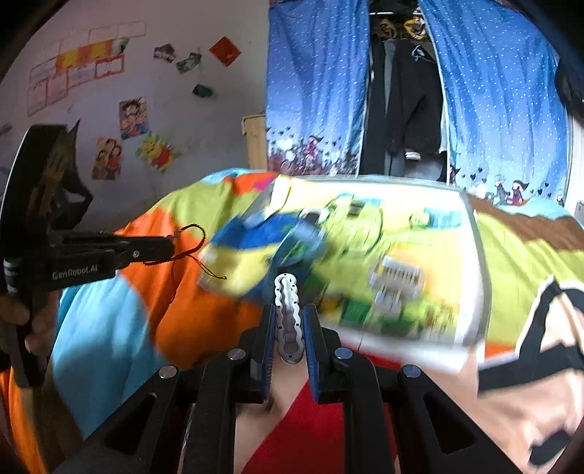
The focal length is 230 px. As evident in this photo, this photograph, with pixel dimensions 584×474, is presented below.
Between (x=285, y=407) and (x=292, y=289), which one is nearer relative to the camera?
(x=292, y=289)

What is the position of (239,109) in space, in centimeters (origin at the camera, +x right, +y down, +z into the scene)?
(-53.8, -160.2, 208.2)

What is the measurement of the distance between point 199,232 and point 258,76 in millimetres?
2604

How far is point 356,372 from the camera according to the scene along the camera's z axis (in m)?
0.063

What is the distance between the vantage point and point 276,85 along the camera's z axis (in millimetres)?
1028

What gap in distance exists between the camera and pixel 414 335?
0.555 ft

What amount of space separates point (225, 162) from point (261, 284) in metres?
2.295

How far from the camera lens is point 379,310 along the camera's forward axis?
220 mm

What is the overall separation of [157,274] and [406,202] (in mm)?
434

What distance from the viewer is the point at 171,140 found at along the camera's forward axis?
1693 mm

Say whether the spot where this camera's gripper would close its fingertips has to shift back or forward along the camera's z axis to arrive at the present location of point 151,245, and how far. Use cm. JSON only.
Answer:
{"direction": "forward", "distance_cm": 3.0}

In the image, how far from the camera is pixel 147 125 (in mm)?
1456

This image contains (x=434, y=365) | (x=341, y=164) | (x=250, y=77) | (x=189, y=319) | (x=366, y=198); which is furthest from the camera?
(x=250, y=77)

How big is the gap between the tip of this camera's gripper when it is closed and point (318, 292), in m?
0.140

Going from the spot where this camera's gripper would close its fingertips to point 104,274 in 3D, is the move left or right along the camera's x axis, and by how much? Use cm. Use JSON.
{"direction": "left", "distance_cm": 11.2}

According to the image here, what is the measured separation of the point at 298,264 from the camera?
288 mm

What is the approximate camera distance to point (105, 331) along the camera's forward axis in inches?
8.45

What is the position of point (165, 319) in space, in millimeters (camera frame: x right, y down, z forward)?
(-164, 88, 259)

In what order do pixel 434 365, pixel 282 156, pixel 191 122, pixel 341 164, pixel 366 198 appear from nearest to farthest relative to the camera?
pixel 434 365
pixel 366 198
pixel 341 164
pixel 282 156
pixel 191 122

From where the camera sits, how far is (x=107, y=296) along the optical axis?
265 millimetres

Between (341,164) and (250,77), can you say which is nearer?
(341,164)

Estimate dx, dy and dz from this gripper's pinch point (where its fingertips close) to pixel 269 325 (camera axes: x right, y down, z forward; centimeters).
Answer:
(-1.0, -0.5, -3.4)

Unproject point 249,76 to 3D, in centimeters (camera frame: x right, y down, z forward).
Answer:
(-45.3, -204.6, 196.2)

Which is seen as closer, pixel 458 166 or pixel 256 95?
pixel 458 166

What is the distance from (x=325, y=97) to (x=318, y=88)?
0.212 ft

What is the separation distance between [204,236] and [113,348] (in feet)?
0.924

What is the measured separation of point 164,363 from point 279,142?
4.202ft
